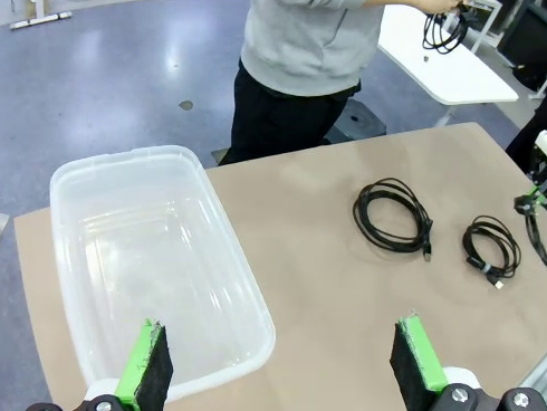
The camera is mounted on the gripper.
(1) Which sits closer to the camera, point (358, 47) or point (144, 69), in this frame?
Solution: point (358, 47)
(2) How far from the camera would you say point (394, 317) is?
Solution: approximately 0.61 meters
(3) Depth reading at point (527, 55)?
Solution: approximately 3.51 meters
